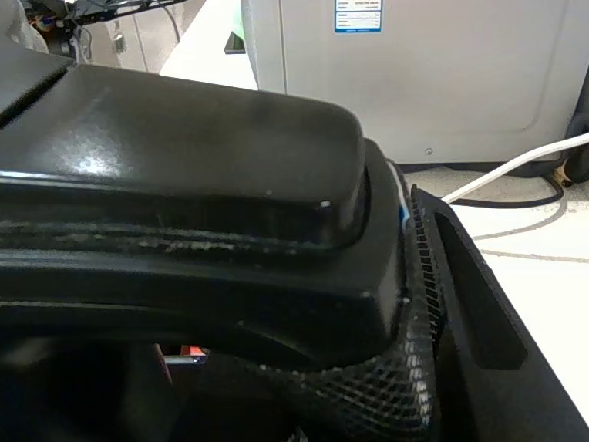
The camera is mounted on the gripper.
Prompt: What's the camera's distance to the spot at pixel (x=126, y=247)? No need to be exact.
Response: 61 mm

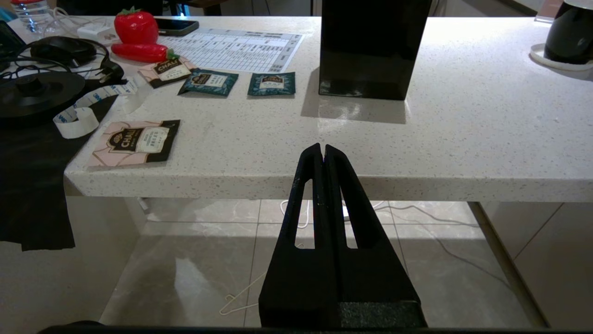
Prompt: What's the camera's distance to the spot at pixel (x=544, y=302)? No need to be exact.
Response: 972 mm

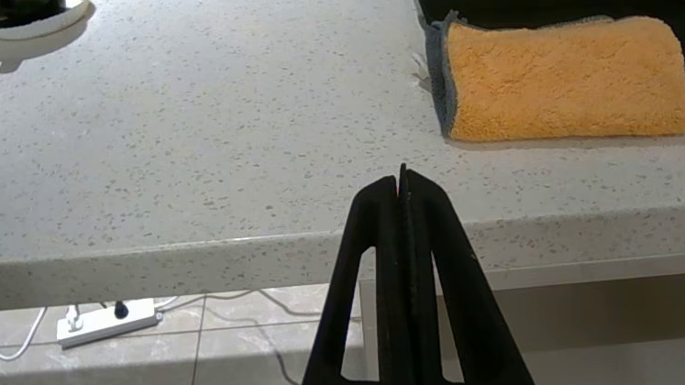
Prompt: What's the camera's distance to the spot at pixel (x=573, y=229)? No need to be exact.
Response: 314 mm

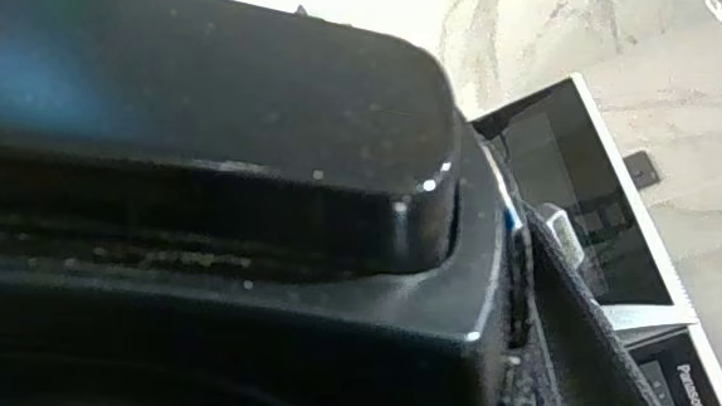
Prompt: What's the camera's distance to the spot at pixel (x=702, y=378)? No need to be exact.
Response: 465 mm

